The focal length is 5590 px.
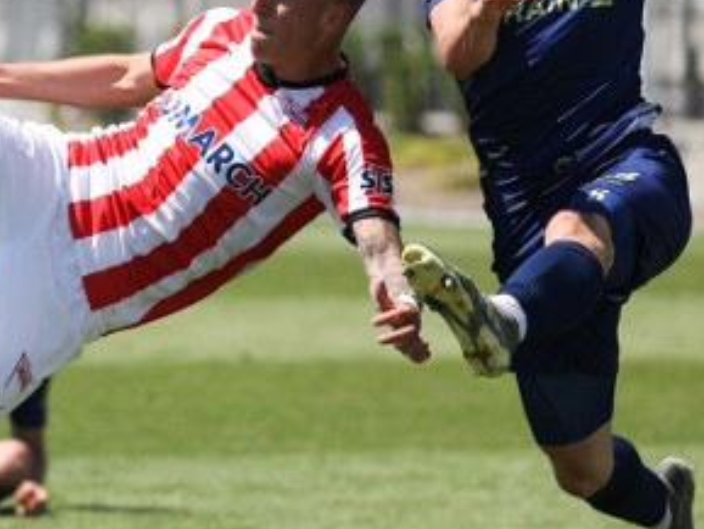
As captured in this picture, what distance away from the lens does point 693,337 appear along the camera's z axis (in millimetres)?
30645

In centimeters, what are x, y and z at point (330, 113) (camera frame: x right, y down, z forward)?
(-6, -40, 1464)

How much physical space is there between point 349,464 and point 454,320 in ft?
29.1

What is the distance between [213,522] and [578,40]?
16.0 feet

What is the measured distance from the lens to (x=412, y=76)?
4478 centimetres

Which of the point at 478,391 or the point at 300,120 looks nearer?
the point at 300,120

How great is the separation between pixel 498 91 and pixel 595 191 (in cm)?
44

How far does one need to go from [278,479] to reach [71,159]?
6.94 meters

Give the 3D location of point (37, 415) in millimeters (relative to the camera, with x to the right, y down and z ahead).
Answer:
(-1125, 541, 20009)

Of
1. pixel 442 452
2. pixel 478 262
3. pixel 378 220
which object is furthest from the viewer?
pixel 478 262

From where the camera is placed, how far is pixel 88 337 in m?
14.6

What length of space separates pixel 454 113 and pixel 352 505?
81.1ft

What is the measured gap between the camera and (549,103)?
15352mm

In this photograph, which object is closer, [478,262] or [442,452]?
[442,452]

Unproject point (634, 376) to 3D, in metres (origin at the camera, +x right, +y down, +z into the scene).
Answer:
(1.40, 0.55, 27.70)

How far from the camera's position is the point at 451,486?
21637 millimetres

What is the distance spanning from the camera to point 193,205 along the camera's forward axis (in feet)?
48.0

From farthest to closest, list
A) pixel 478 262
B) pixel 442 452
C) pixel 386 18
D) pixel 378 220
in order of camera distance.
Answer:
pixel 386 18
pixel 478 262
pixel 442 452
pixel 378 220

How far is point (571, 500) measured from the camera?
21491mm

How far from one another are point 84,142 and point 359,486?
21.5 feet

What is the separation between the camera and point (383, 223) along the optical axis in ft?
46.3

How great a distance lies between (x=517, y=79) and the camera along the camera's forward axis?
1529 centimetres

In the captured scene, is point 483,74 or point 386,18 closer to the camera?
point 483,74
